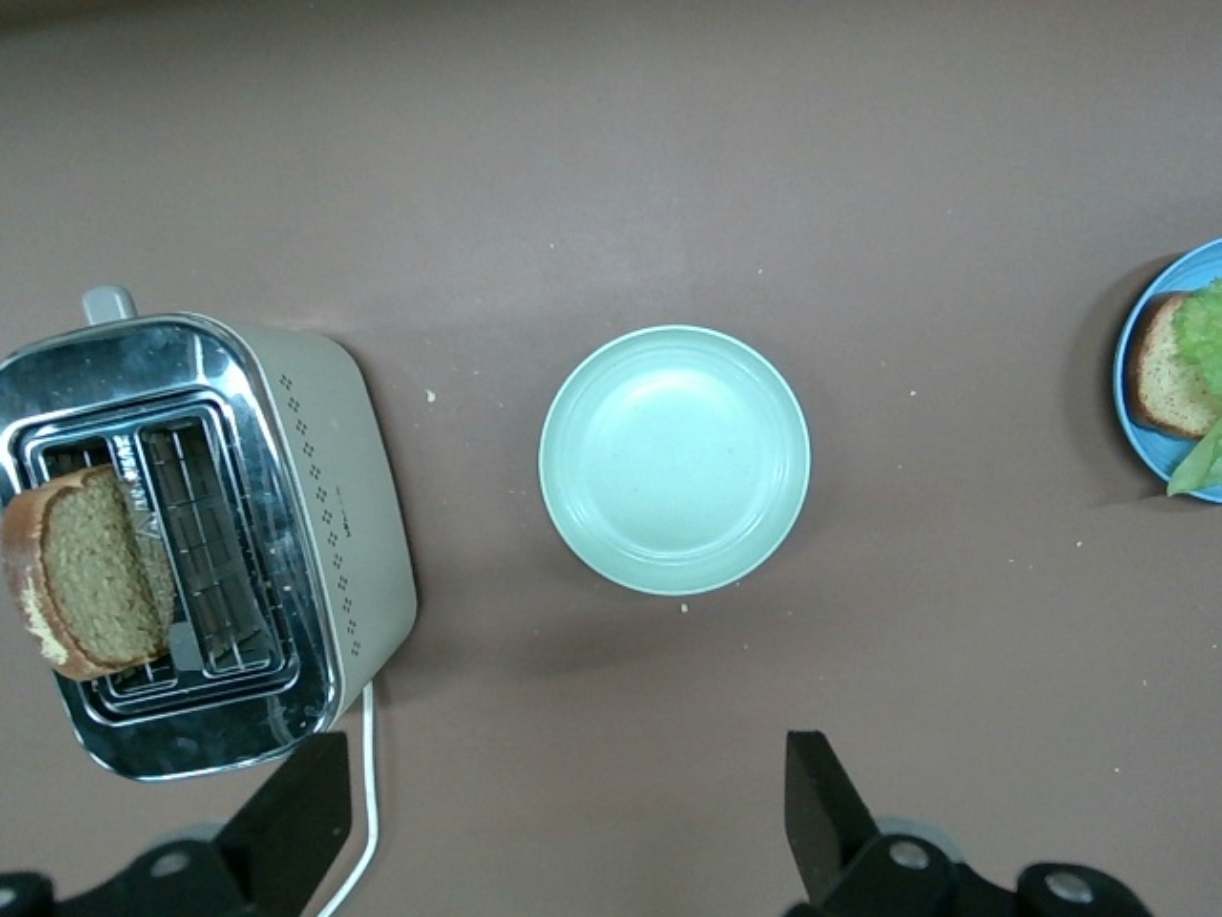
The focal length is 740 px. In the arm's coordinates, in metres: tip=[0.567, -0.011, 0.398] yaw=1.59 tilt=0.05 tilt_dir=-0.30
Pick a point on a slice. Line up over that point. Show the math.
Slice: pixel (79, 572)
Where the gripper would land: (612, 477)
Error right in the picture ~ -0.257 m
Error up in the picture ~ -0.010 m
Picture right, in the arm's axes = (cos(yaw), sin(yaw)) = (cos(1.59), sin(1.59)) = (-0.019, 1.000)
Picture up, in the arm's axes = (-sin(yaw), cos(yaw)) = (-1.000, -0.019)
Move = error right * picture right + error up * picture up = -0.257 * (-0.019, 1.000) + (-0.010) * (-1.000, -0.019) = (0.015, -0.257) m
Goal = tip + move = (0.567, -0.011) + (0.015, -0.257) = (0.582, -0.268) m
Length of the move = sqrt(0.015**2 + (-0.257)**2) = 0.257 m
Already lined up (within 0.02 m)? 0.257 >= 0.02, so no
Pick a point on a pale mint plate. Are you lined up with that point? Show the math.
Pale mint plate: pixel (676, 444)
Where the gripper would land: (612, 477)
Error right in the picture ~ 0.049 m
Error up in the picture ~ 0.024 m
Picture right, in the arm's axes = (cos(yaw), sin(yaw)) = (cos(1.59), sin(1.59)) = (-0.019, 1.000)
Picture up, in the arm's axes = (-sin(yaw), cos(yaw)) = (-1.000, -0.019)
Move = error right * picture right + error up * picture up = 0.049 * (-0.019, 1.000) + 0.024 * (-1.000, -0.019) = (-0.025, 0.049) m
Goal = tip + move = (0.567, -0.011) + (-0.025, 0.049) = (0.542, 0.038) m
Length of the move = sqrt((-0.025)**2 + 0.049**2) = 0.055 m
Lined up (within 0.02 m)? 0.055 >= 0.02, so no
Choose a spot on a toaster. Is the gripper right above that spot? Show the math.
Toaster: pixel (239, 434)
Where the gripper would land: (612, 477)
Error right in the picture ~ -0.186 m
Error up in the picture ~ 0.054 m
Picture right, in the arm's axes = (cos(yaw), sin(yaw)) = (cos(1.59), sin(1.59)) = (-0.019, 1.000)
Picture up, in the arm's axes = (-sin(yaw), cos(yaw)) = (-1.000, -0.019)
Move = error right * picture right + error up * picture up = -0.186 * (-0.019, 1.000) + 0.054 * (-1.000, -0.019) = (-0.050, -0.187) m
Goal = tip + move = (0.567, -0.011) + (-0.050, -0.187) = (0.517, -0.198) m
Length of the move = sqrt((-0.050)**2 + (-0.187)**2) = 0.194 m
Lined up (within 0.02 m)? 0.194 >= 0.02, so no
